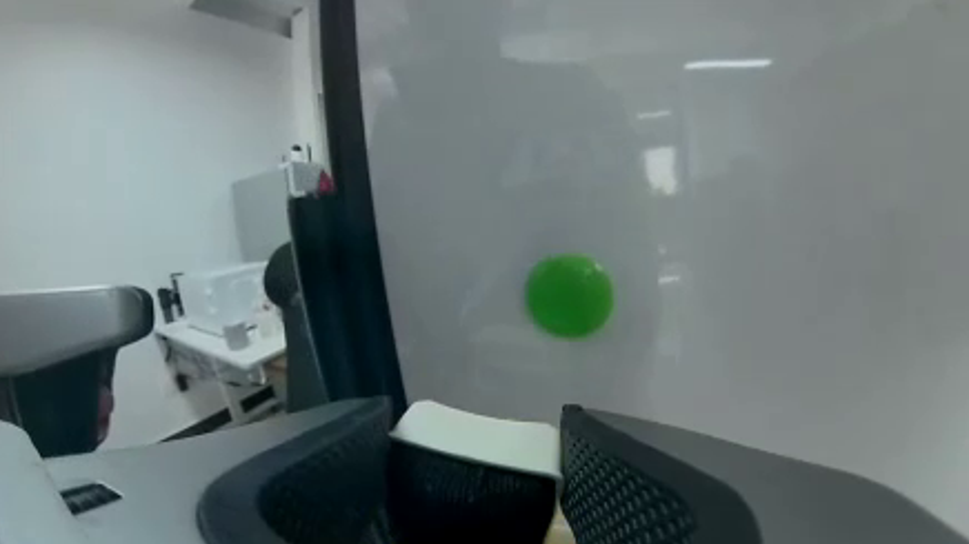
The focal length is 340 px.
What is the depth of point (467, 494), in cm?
7.3
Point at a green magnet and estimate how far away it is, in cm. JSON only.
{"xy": [565, 291], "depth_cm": 11.4}
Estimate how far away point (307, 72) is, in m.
2.443
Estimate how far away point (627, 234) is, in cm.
11.0
